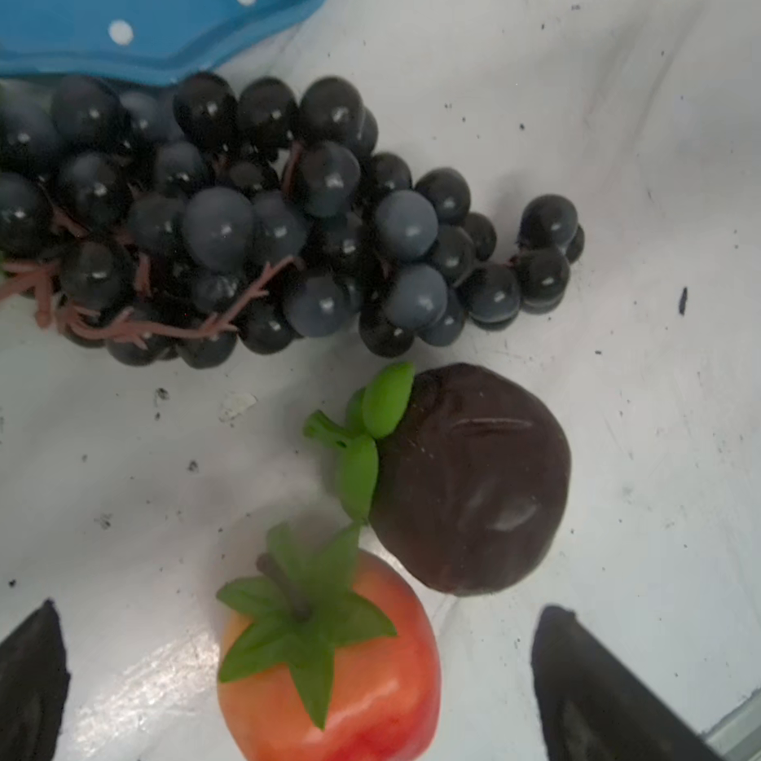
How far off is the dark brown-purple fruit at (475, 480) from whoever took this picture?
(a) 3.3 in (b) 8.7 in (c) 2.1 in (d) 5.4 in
(d) 5.4 in

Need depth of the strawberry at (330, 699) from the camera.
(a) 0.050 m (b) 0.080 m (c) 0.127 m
(c) 0.127 m

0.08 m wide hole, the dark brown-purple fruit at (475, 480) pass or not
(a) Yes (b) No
(a) Yes

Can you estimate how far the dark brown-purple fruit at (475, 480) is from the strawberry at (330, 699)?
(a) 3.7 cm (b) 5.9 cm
(b) 5.9 cm

